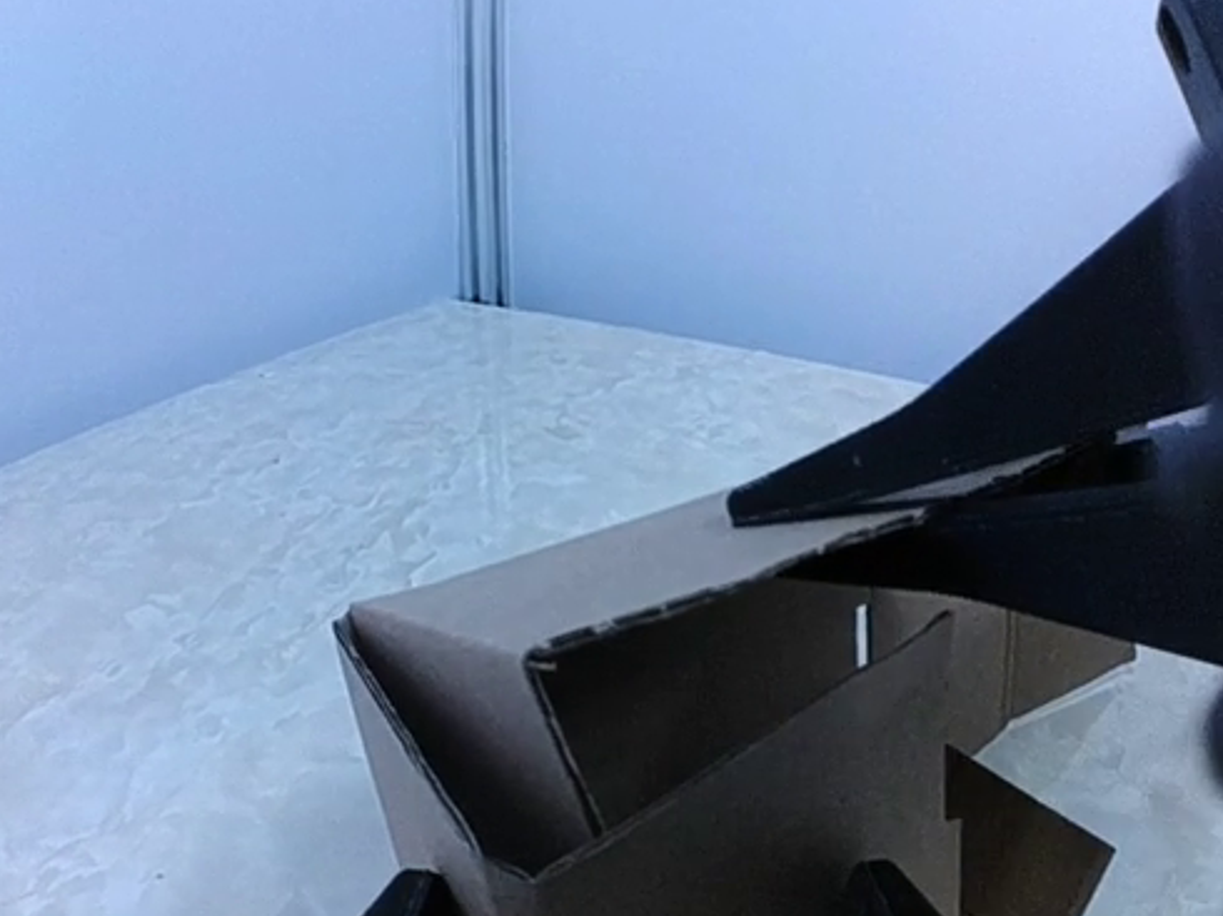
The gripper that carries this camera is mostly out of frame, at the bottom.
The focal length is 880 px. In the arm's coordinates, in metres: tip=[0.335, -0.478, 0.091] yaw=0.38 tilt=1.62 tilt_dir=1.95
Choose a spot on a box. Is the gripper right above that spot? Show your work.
Box: pixel (632, 837)
Where the gripper would land: (642, 901)
Error right in the image ≈ -0.002 m
Error up in the image ≈ -0.012 m (measured in the arm's xy plane; from this camera angle, the point appears above the landing spot)
Image right, in the arm's axes = (cos(yaw), sin(yaw)) = (cos(0.38), sin(0.38)) = (0.929, 0.371)
Image up, in the arm's axes = (-sin(yaw), cos(yaw)) = (-0.371, 0.929)
Move = error right * image right + error up * image up = -0.002 * (0.929, 0.371) + (-0.012) * (-0.371, 0.929) = (0.003, -0.012) m
Target = tip + move = (0.335, -0.478) + (0.003, -0.012) = (0.338, -0.490) m
Length of the move = sqrt(0.003^2 + (-0.012)^2) = 0.012 m
Lined up (within 0.02 m)? 0.012 < 0.02, so yes
